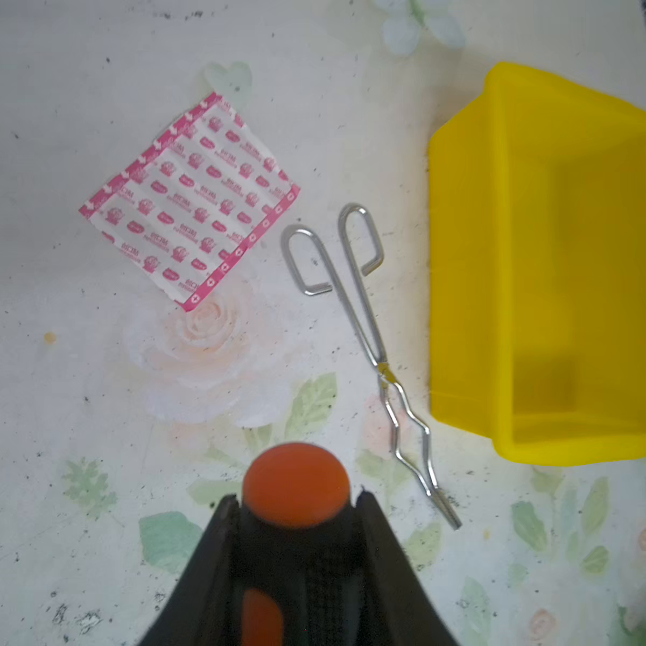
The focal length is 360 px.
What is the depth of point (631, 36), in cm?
41.5
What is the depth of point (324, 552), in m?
0.07
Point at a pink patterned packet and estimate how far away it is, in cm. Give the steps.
Position in the image: (204, 191)
Opposite edges: (133, 262), (257, 138)
Span in the image = √((257 - 133)² + (262 - 138)²) = 175 px
Actual span ≈ 11.6 cm
Depth = focal length · actual span / span in the image = 360 · 11.6 / 175 = 23.9 cm
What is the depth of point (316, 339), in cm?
26.0
